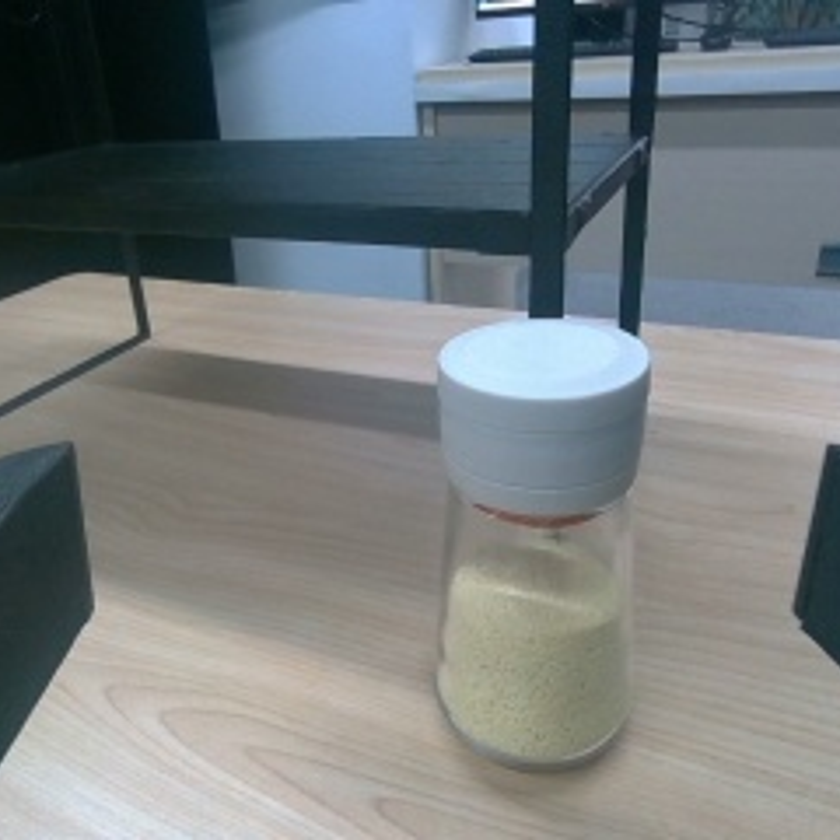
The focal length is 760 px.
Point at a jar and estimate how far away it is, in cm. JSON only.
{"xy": [540, 376], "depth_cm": 21.3}
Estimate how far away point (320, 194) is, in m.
0.35
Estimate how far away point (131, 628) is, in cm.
34.9
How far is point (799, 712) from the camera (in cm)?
28.5
